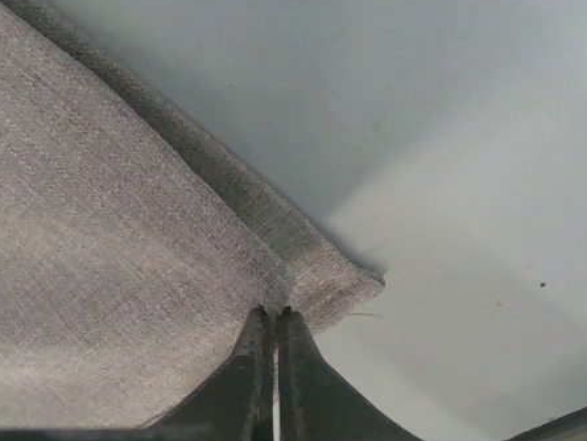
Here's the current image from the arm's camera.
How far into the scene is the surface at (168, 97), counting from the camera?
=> The surface at (168, 97) lies at roughly 14.0 centimeters from the camera.
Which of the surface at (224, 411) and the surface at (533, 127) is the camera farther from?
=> Between the surface at (224, 411) and the surface at (533, 127), the greater distance from the camera belongs to the surface at (533, 127).
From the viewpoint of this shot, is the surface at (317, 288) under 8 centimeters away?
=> No
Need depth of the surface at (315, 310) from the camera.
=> The surface at (315, 310) has a depth from the camera of 17.0 centimeters.
